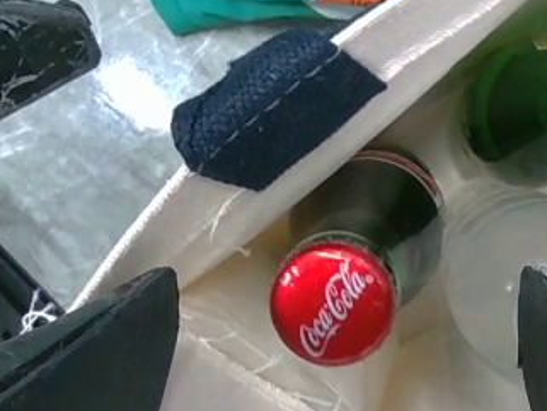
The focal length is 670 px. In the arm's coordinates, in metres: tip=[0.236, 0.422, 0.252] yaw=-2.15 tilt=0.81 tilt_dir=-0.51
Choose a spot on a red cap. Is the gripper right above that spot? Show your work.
Red cap: at (333, 297)
Going straight down, the gripper lands at: (343, 283)
Gap right in the image: about -0.001 m
Gap up in the image: about -0.001 m
Image right, in the arm's axes = (cos(yaw), sin(yaw)) = (cos(-2.15), sin(-2.15)) = (-0.547, -0.837)
Image up, in the arm's axes = (-sin(yaw), cos(yaw)) = (0.837, -0.547)
Move = gap right * image right + gap up * image up = -0.001 * (-0.547, -0.837) + (-0.001) * (0.837, -0.547) = (0.000, 0.001) m
New position = tip + move = (0.236, 0.422) + (0.000, 0.001) = (0.236, 0.423) m
Distance to move = sqrt(0.000^2 + 0.001^2) = 0.001 m
Lined up (within 0.02 m)? 0.001 < 0.02, so yes
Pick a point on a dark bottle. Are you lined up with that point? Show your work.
Dark bottle: at (375, 214)
Going straight down, the gripper lands at: (343, 283)
Gap right in the image: about 0.004 m
Gap up in the image: about 0.011 m
Image right, in the arm's axes = (cos(yaw), sin(yaw)) = (cos(-2.15), sin(-2.15)) = (-0.547, -0.837)
Image up, in the arm's axes = (-sin(yaw), cos(yaw)) = (0.837, -0.547)
Move = gap right * image right + gap up * image up = 0.004 * (-0.547, -0.837) + 0.011 * (0.837, -0.547) = (0.007, -0.009) m
New position = tip + move = (0.236, 0.422) + (0.007, -0.009) = (0.243, 0.413) m
Distance to move = sqrt(0.007^2 + (-0.009)^2) = 0.011 m
Lined up (within 0.02 m)? 0.011 < 0.02, so yes
